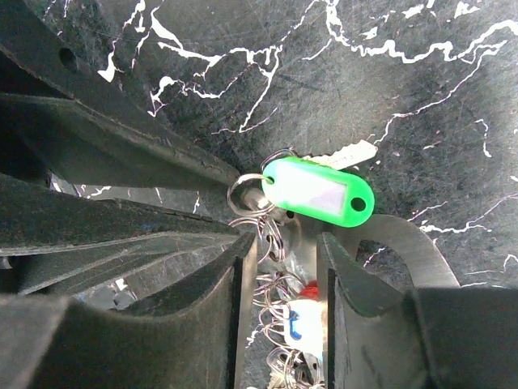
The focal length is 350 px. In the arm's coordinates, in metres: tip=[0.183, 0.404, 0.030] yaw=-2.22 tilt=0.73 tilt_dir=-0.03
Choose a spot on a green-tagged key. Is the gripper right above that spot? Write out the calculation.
Green-tagged key: at (311, 190)
Spot straight below the gripper: (299, 229)
Gap right in the picture ~ 0.009 m
Gap up in the picture ~ 0.022 m
Picture right, in the arm's axes = (cos(yaw), sin(yaw)) = (cos(-2.22), sin(-2.22)) = (-0.605, -0.797)
Picture up, in the arm's axes = (-sin(yaw), cos(yaw)) = (0.797, -0.605)
Move = gap right * picture right + gap up * picture up = 0.009 * (-0.605, -0.797) + 0.022 * (0.797, -0.605) = (0.012, -0.020) m
Target = tip + move = (0.183, 0.404) + (0.012, -0.020) = (0.195, 0.384) m
Length of the move = sqrt(0.012**2 + (-0.020)**2) = 0.023 m
Lined up (within 0.02 m)? 0.023 >= 0.02, so no
